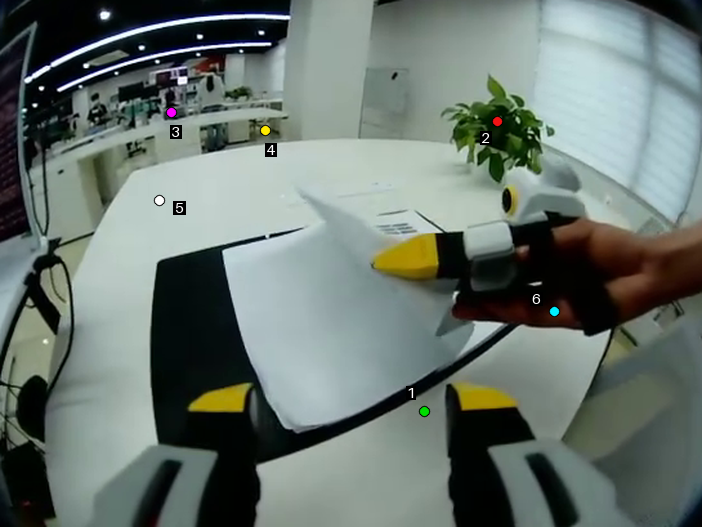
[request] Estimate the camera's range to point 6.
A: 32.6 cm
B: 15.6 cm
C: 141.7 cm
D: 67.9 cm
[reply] B
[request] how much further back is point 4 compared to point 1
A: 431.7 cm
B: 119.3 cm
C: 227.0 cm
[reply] A
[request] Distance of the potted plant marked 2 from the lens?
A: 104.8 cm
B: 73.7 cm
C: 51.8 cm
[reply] B
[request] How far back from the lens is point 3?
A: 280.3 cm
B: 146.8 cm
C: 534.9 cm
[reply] A
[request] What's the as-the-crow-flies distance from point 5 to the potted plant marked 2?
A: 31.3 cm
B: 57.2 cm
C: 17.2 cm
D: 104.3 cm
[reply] D
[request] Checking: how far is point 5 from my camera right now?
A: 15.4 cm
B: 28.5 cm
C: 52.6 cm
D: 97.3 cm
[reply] C
